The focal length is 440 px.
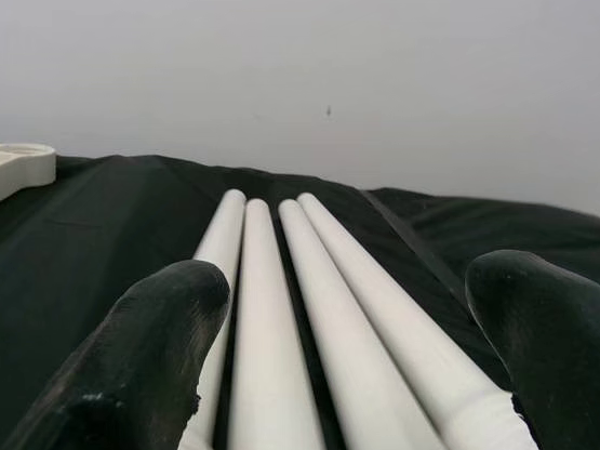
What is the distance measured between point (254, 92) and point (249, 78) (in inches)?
0.77

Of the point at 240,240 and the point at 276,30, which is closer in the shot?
the point at 240,240

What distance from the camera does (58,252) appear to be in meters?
0.334

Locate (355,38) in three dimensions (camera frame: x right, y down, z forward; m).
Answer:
(0.076, -0.256, 0.596)

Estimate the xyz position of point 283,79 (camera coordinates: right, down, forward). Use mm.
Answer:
(-22, -201, 604)

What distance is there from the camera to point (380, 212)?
1.770ft

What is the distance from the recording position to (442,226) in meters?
0.521

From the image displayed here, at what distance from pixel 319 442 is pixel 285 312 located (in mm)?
103

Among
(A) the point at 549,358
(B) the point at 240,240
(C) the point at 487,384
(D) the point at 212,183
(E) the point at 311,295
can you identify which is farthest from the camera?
(D) the point at 212,183

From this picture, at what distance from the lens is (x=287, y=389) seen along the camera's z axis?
0.191 metres

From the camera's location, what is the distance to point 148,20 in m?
0.557

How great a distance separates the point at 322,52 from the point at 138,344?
1.949 feet

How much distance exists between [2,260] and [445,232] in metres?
0.431

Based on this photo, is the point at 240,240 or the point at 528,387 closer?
the point at 528,387

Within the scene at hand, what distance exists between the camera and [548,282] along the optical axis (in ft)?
0.248

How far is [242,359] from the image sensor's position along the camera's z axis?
213mm

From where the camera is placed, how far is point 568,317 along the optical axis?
0.223 feet

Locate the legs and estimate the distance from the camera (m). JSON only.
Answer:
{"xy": [291, 332], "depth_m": 0.244}
